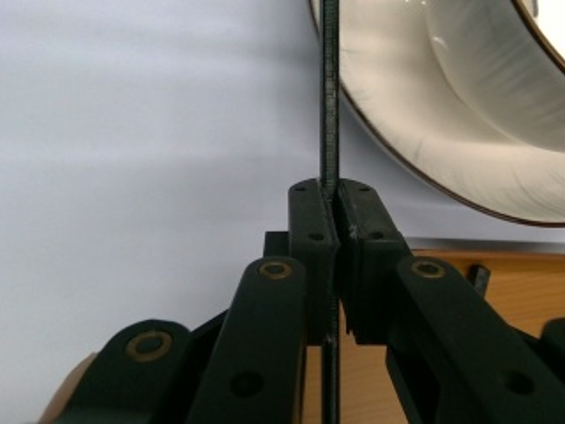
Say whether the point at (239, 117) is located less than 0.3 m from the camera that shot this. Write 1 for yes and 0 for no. 1
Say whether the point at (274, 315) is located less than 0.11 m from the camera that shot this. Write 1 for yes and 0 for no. 1
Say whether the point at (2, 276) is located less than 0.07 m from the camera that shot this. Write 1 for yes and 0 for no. 0
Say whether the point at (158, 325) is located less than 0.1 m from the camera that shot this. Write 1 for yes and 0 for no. 1
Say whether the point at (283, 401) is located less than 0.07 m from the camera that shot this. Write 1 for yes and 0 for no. 1
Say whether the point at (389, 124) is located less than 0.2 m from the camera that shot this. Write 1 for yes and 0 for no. 1
